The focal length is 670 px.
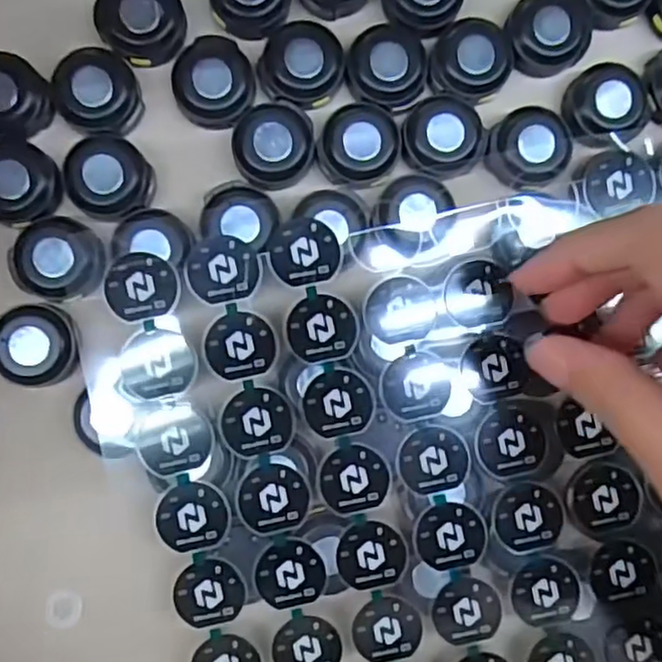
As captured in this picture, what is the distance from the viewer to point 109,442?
23.0cm

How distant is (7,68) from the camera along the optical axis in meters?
0.232

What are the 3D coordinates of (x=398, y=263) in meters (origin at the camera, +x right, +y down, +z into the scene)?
(0.024, -0.024, 0.238)

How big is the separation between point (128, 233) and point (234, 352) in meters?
0.056

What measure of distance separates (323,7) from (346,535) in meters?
0.193

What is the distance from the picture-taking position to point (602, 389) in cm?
18.5

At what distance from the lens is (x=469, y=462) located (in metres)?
0.239

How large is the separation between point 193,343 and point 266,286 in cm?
3.2

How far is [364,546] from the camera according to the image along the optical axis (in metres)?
0.236

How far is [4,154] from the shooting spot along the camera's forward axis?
0.235 meters

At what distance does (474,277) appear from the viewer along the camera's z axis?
0.240 m

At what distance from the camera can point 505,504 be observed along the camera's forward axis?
239 mm

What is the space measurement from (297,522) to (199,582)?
4.0cm

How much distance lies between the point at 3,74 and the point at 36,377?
0.346 feet

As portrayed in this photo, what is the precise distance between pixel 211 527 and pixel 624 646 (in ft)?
0.504

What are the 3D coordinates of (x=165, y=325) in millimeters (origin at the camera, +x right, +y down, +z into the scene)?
(-57, -2, 232)

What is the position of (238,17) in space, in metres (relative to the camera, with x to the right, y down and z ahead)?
(-0.034, -0.114, 0.243)

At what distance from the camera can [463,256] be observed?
23.9 centimetres
